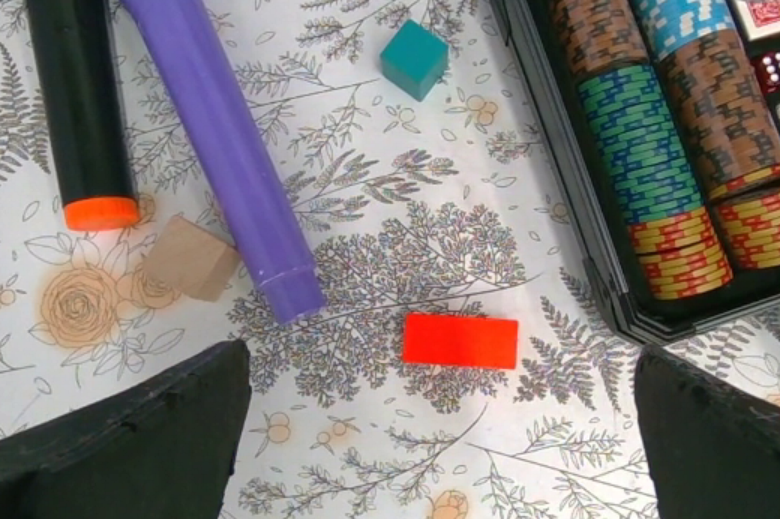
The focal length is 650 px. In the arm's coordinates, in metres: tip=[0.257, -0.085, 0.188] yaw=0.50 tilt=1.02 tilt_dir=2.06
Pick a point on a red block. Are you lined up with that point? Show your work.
Red block: pixel (449, 341)
Going straight down, the gripper lands at: (435, 361)
Error right in the image ≈ 0.007 m
Error up in the image ≈ 0.010 m
Image right, in the arm's axes = (cos(yaw), sin(yaw)) = (cos(0.50), sin(0.50)) = (0.878, 0.479)
Image up, in the arm's axes = (-sin(yaw), cos(yaw)) = (-0.479, 0.878)
Move = error right × image right + error up × image up = 0.007 × (0.878, 0.479) + 0.010 × (-0.479, 0.878) = (0.001, 0.012) m
Goal = tip + move = (0.257, -0.085) + (0.001, 0.012) = (0.258, -0.073) m
Distance to move = √(0.001² + 0.012²) = 0.012 m
Lined up (within 0.02 m)? 0.012 < 0.02, so yes
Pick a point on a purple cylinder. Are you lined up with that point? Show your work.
Purple cylinder: pixel (224, 125)
Going straight down, the gripper lands at: (435, 361)
Error right in the image ≈ -0.102 m
Error up in the image ≈ 0.110 m
Image right, in the arm's axes = (cos(yaw), sin(yaw)) = (cos(0.50), sin(0.50)) = (0.878, 0.479)
Image up, in the arm's axes = (-sin(yaw), cos(yaw)) = (-0.479, 0.878)
Move = error right × image right + error up × image up = -0.102 × (0.878, 0.479) + 0.110 × (-0.479, 0.878) = (-0.142, 0.048) m
Goal = tip + move = (0.257, -0.085) + (-0.142, 0.048) = (0.115, -0.037) m
Distance to move = √((-0.142)² + 0.048²) = 0.150 m
Lined up (within 0.02 m)? 0.150 ≥ 0.02, so no
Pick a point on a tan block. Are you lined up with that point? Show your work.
Tan block: pixel (192, 260)
Going straight down, the gripper lands at: (435, 361)
Error right in the image ≈ -0.113 m
Error up in the image ≈ 0.046 m
Image right, in the arm's axes = (cos(yaw), sin(yaw)) = (cos(0.50), sin(0.50)) = (0.878, 0.479)
Image up, in the arm's axes = (-sin(yaw), cos(yaw)) = (-0.479, 0.878)
Move = error right × image right + error up × image up = -0.113 × (0.878, 0.479) + 0.046 × (-0.479, 0.878) = (-0.121, -0.014) m
Goal = tip + move = (0.257, -0.085) + (-0.121, -0.014) = (0.136, -0.099) m
Distance to move = √((-0.121)² + (-0.014)²) = 0.122 m
Lined up (within 0.02 m)? 0.122 ≥ 0.02, so no
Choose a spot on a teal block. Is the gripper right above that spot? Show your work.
Teal block: pixel (413, 56)
Going straight down, the gripper lands at: (435, 361)
Error right in the image ≈ -0.013 m
Error up in the image ≈ 0.148 m
Image right, in the arm's axes = (cos(yaw), sin(yaw)) = (cos(0.50), sin(0.50)) = (0.878, 0.479)
Image up, in the arm's axes = (-sin(yaw), cos(yaw)) = (-0.479, 0.878)
Move = error right × image right + error up × image up = -0.013 × (0.878, 0.479) + 0.148 × (-0.479, 0.878) = (-0.082, 0.124) m
Goal = tip + move = (0.257, -0.085) + (-0.082, 0.124) = (0.175, 0.039) m
Distance to move = √((-0.082)² + 0.124²) = 0.149 m
Lined up (within 0.02 m)? 0.149 ≥ 0.02, so no
